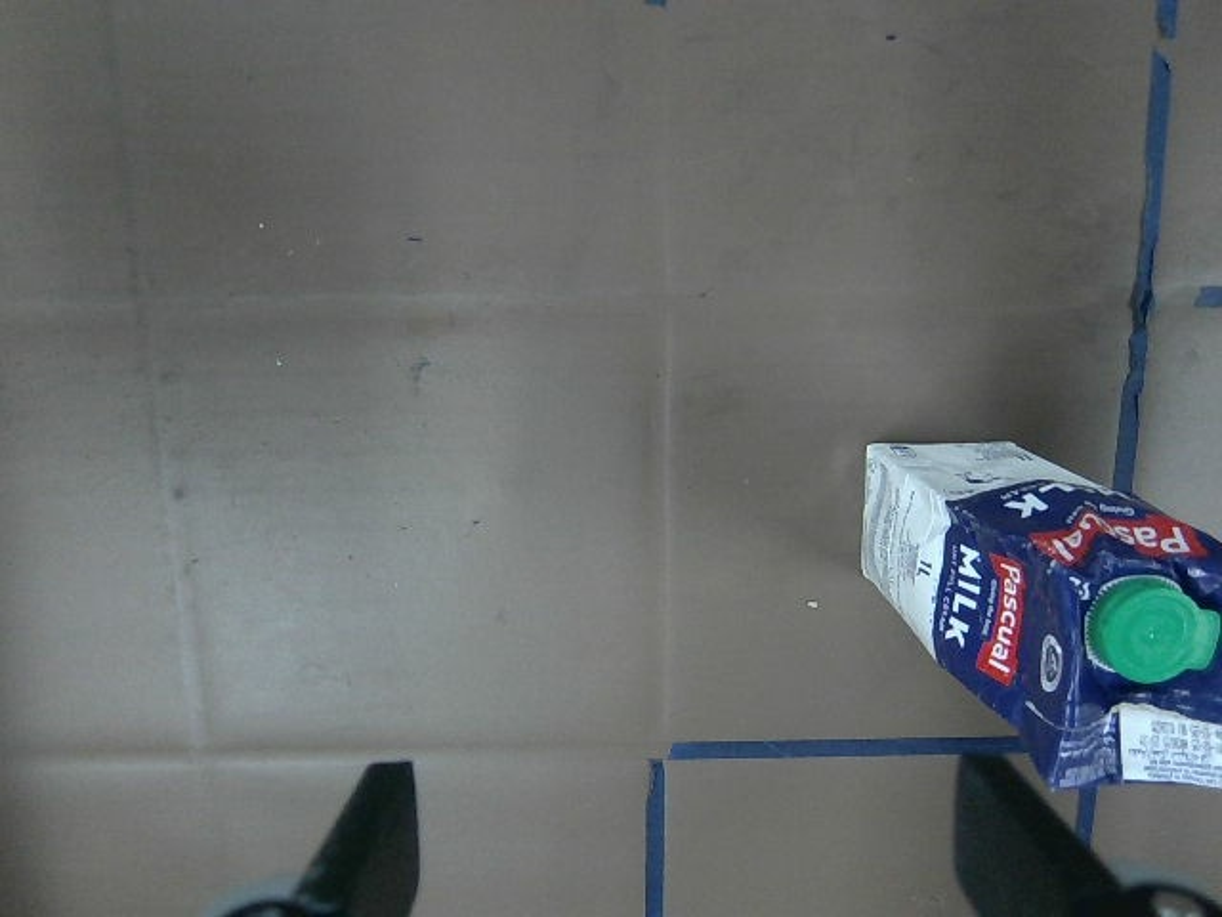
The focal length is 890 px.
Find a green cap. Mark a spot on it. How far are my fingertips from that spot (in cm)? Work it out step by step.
Where the fingertips would meet: pixel (680, 781), depth ≈ 16.0 cm
Green cap: pixel (1148, 631), depth ≈ 26.3 cm
Forward = object depth − fingertip depth = 26.3 − 16.0 = 10.3 cm
Right of the fingertips ≈ 14.7 cm
Down from the fingertips ≈ -0.7 cm
Distance = √(forward² + right² + down²) = √(10.3² + 14.7² + (-0.7)²) = 18.0 cm
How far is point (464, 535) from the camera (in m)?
0.450
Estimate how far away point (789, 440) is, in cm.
44.2
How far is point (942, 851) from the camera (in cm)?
48.8
